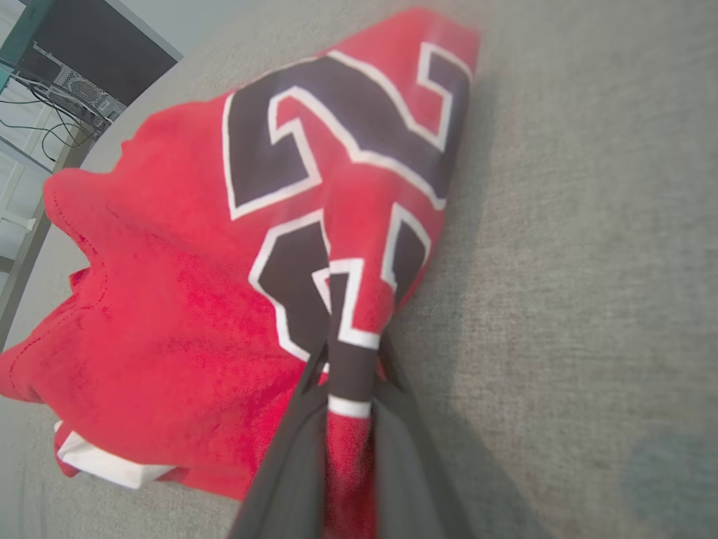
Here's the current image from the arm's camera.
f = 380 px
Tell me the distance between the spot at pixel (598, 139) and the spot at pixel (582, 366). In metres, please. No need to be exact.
0.05 m.
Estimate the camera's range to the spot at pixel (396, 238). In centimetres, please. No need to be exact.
8 cm.
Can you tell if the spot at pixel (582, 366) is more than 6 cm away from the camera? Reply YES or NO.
YES.
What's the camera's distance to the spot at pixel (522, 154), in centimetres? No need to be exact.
10 cm.
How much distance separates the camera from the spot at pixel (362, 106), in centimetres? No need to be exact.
9 cm.
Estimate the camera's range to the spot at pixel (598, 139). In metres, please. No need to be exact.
0.09 m.
